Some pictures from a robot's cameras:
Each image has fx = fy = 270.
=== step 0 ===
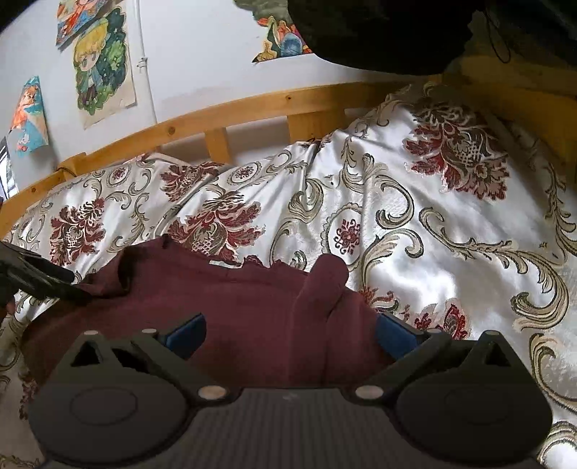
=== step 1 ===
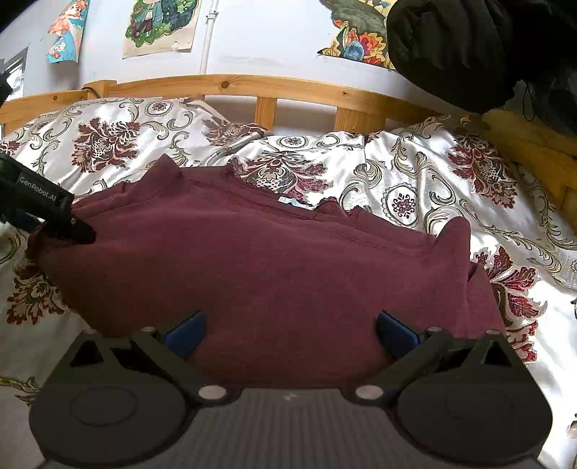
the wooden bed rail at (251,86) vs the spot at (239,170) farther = wooden bed rail at (251,86)
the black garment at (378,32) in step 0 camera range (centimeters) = 21.8
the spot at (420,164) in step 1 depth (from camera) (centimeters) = 36.5
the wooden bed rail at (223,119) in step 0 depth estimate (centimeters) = 52.8
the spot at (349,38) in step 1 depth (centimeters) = 52.2
